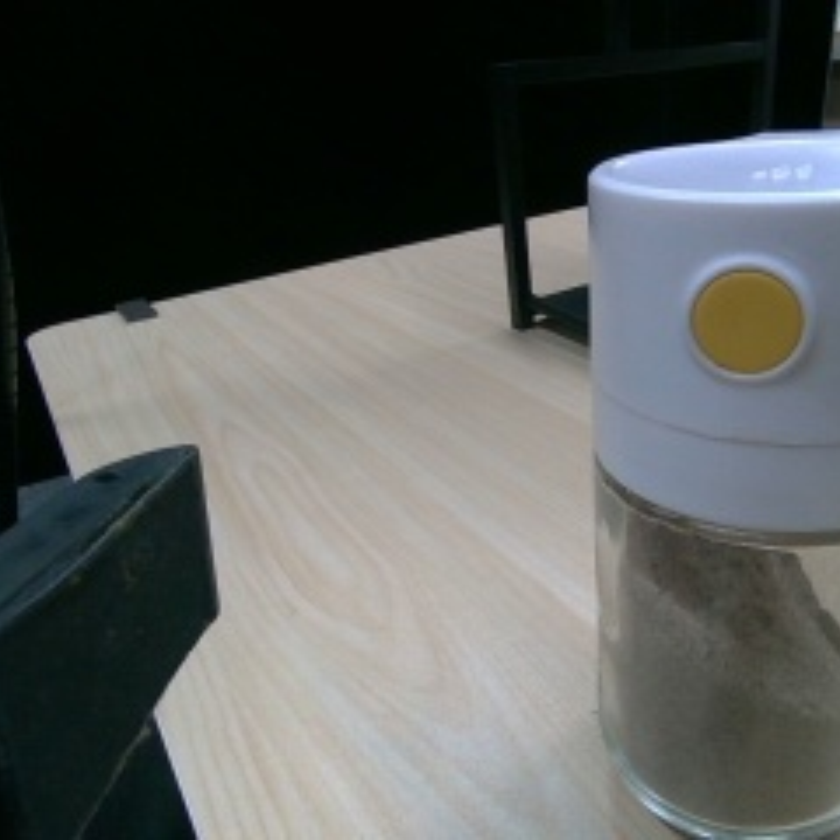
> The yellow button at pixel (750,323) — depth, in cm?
10.8
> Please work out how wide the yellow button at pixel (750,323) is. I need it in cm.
1.5
